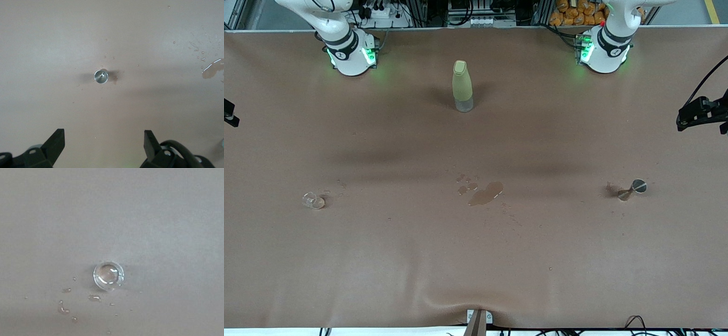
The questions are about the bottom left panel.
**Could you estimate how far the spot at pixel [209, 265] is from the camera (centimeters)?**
It's about 61.4 centimeters away.

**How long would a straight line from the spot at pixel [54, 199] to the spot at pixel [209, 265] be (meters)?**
0.308 meters or so.

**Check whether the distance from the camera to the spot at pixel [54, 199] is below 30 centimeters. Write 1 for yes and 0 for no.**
0

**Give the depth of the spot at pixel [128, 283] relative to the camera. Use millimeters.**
608 millimeters.

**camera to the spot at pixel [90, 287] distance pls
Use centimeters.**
Estimated at 60.6 centimeters.

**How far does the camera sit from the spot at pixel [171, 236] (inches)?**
About 24.2 inches from the camera.

